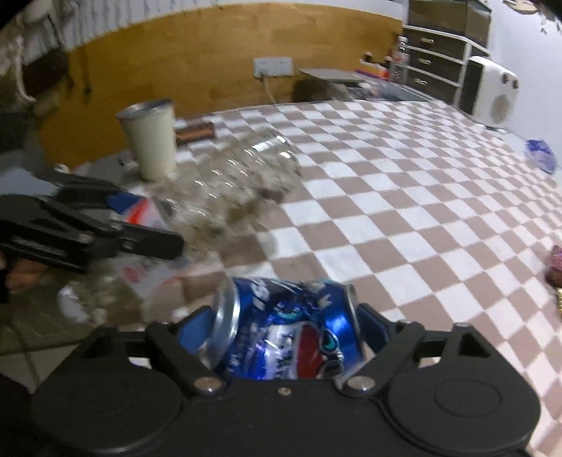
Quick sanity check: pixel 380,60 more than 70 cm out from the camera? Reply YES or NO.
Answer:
YES
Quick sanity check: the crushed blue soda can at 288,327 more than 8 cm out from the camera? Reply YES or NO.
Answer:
YES
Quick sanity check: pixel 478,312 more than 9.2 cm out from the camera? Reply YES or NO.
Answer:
YES
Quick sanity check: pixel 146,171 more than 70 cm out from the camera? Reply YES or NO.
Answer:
NO
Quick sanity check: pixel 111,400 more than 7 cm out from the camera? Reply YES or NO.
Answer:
NO
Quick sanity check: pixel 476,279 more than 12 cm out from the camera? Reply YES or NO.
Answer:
YES
